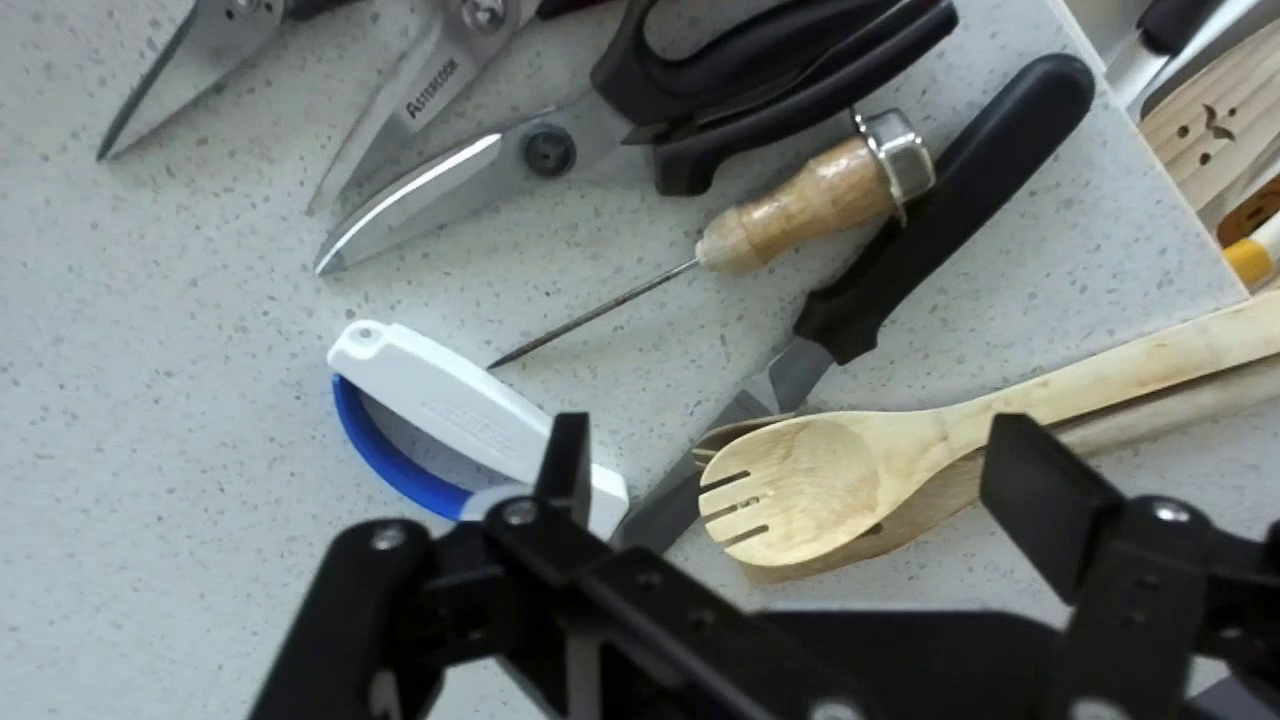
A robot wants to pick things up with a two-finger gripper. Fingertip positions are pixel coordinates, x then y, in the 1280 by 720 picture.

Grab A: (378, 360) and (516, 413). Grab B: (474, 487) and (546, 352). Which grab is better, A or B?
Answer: B

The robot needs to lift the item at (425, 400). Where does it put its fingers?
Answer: [[414, 432], [480, 340]]

